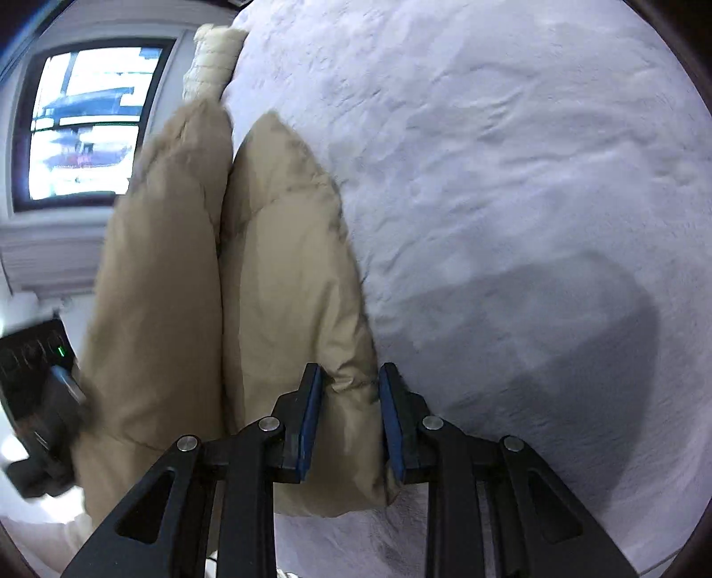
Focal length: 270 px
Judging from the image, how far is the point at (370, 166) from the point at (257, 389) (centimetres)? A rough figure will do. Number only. 12
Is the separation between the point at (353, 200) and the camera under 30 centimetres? yes
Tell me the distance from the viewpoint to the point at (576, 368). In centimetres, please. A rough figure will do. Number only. 6
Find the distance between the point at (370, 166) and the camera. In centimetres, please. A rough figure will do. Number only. 12
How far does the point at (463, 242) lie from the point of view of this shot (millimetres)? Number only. 88
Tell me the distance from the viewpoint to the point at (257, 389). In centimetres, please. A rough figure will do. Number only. 12
